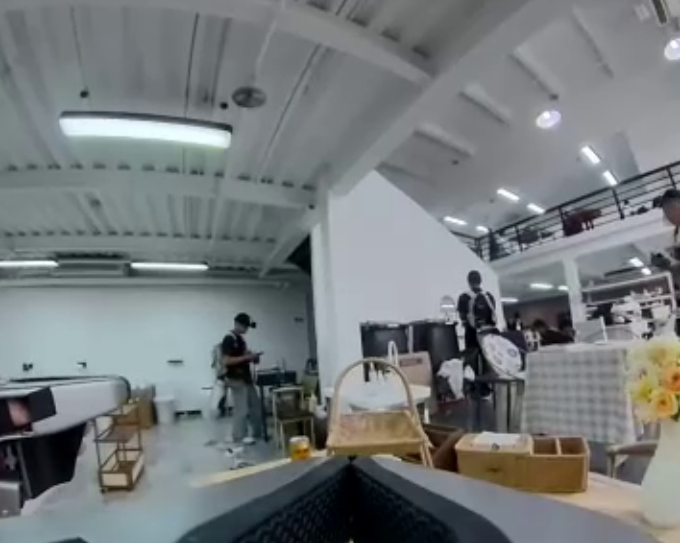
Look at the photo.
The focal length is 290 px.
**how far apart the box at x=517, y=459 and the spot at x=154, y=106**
282 cm

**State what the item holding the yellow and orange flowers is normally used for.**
Displaying flowers

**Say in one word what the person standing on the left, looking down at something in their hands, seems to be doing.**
Operating

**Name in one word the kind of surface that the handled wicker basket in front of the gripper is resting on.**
Table

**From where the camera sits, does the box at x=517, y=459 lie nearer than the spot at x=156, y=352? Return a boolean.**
true

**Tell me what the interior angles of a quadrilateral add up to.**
360 degrees

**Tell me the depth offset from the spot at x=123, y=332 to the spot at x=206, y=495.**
-426 cm

